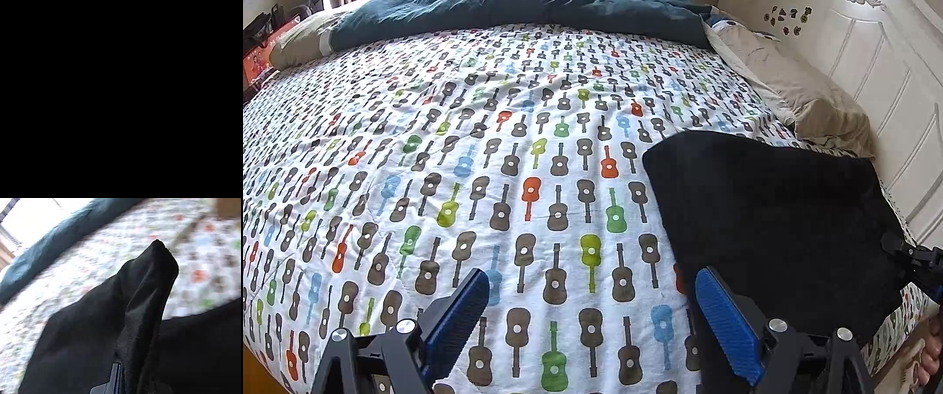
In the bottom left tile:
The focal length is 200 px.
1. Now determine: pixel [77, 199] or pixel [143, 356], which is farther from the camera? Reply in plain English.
The more distant is pixel [77, 199].
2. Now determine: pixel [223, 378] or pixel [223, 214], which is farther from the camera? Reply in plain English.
The more distant is pixel [223, 214].
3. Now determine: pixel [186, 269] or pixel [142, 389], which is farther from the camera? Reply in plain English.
The more distant is pixel [186, 269].
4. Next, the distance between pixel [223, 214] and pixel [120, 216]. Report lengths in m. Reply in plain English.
I'd say 0.513 m.
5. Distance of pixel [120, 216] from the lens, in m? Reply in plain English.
That's 0.750 m.
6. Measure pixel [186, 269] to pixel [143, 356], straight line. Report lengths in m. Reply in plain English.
That's roughly 0.226 m.
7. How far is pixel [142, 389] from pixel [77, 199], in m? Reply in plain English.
They're about 1.948 m apart.
